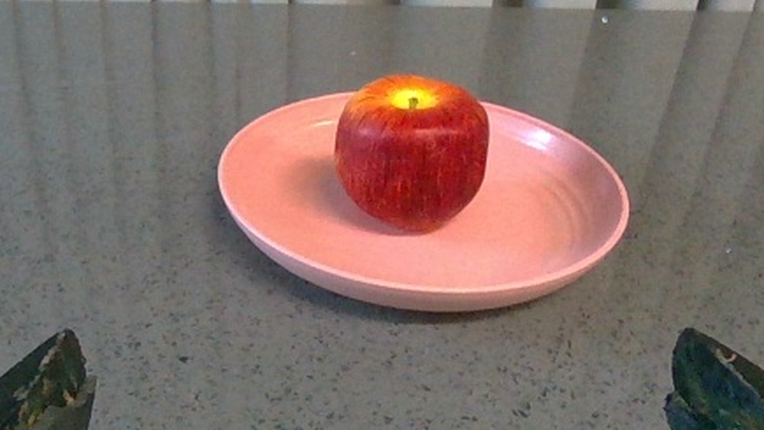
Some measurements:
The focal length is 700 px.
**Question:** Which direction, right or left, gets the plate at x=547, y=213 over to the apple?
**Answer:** Left.

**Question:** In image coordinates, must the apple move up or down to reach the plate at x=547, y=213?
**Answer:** Down.

